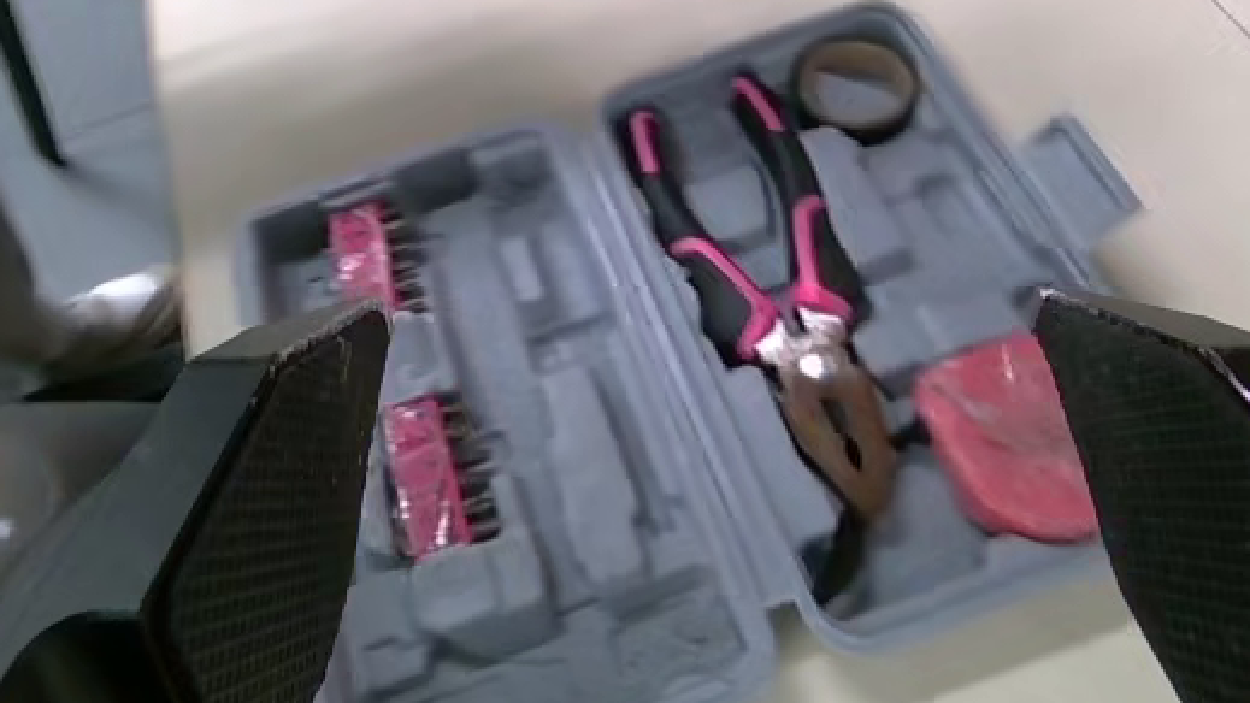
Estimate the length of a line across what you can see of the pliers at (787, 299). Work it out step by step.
Physical size ≈ 5.0 cm
Endpoints: (705, 335), (856, 270)
Size in the image = √((856 − 705)² + (335 − 270)²) = 164 px
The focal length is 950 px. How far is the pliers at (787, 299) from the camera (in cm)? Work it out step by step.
Depth = focal length × physical size ÷ size in the image = 950 × 5.0 ÷ 164 = 29.0 cm
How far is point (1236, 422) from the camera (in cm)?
7.0
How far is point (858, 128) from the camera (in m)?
0.317
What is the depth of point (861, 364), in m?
0.275
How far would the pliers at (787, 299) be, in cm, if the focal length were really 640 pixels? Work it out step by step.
Depth = focal length × physical size ÷ size in the image = 640 × 5.0 ÷ 164 = 19.5 cm
